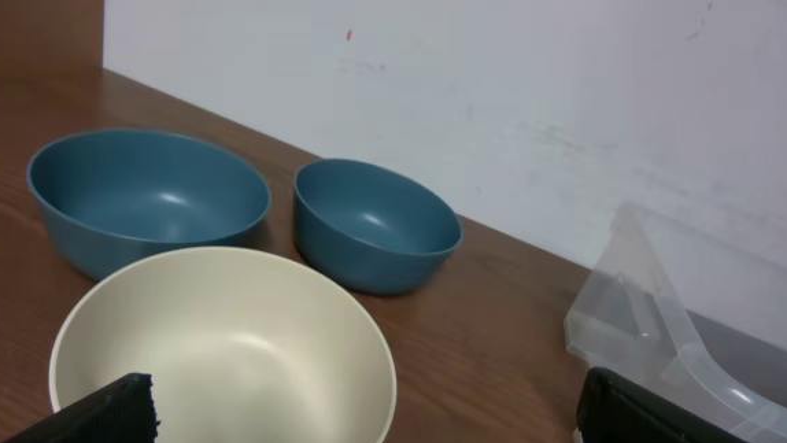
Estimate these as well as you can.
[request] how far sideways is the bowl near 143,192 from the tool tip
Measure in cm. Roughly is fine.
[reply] 19 cm to the left
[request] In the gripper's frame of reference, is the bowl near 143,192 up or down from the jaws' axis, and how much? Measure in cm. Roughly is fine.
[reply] 7 cm down
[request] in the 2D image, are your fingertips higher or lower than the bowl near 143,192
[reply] Lower
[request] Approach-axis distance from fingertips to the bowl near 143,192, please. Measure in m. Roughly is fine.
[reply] Approximately 0.31 m
